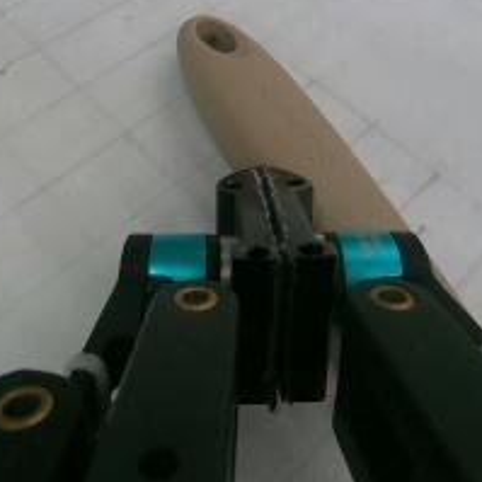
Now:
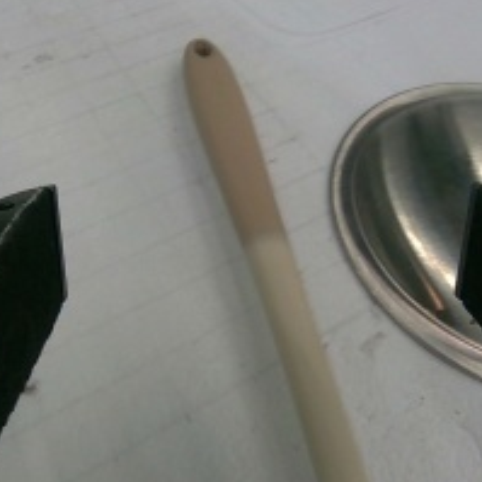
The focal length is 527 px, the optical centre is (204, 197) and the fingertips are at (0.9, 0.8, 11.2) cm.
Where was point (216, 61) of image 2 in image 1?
[252, 57]
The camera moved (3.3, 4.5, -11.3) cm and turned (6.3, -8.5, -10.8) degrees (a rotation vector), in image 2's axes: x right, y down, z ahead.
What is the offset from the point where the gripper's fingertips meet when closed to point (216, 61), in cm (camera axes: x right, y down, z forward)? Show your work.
In image 1: (252, 57)
Lens distortion: small
Without the rotation = (252, 57) rotated by (-6.3, 8.5, 10.8) degrees = (351, 133)
Disparity in x = 351 − 216 = 135 px
Pixels from centre = 351 − 204 = 147 px
Depth = (focal length × move right − pixels from centre × move ahead) ÷ disparity = (527 × 3.3 − 147 × (-11.3)) ÷ 135 = (1739.1 − (-1661.1)) ÷ 135 = 3400.2 ÷ 135 = 25.2 cm
Right of the camera = (x − centre x) × depth ÷ focal length = (216 − 204) × 25.2 ÷ 527 = 0.6 cm
Down from the camera = (y − centre y) × depth ÷ focal length = (61 − 197) × 25.2 ÷ 527 = -6.5 cm
Offset = (right, down, depth) − fingertips = (0.6, -6.5, 25.2) − (0.9, 0.8, 11.2) = (-0.3, -7.3, 14.0) cm
Between the fingers? no
